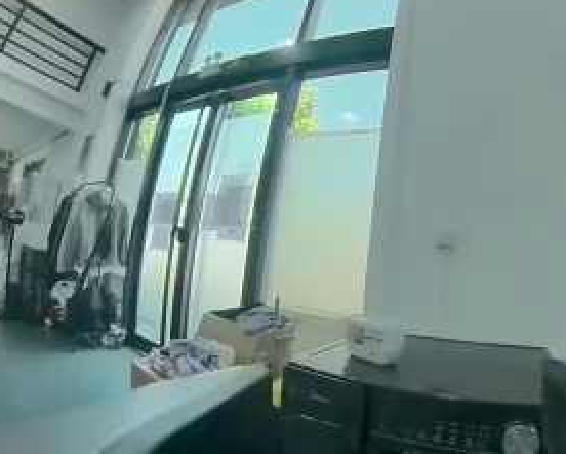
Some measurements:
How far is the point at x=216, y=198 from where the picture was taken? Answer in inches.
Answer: 107.2in, roughly.
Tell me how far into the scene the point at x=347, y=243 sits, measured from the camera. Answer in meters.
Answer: The camera is 1.870m from the point at x=347, y=243.
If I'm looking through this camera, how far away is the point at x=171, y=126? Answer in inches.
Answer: The camera is 133.2in from the point at x=171, y=126.
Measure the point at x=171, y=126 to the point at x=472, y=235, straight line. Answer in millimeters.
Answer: Roughly 3196mm in a straight line.
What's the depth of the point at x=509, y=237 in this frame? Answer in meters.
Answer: The point at x=509, y=237 sits about 1.057m away.
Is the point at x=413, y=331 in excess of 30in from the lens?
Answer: Yes.
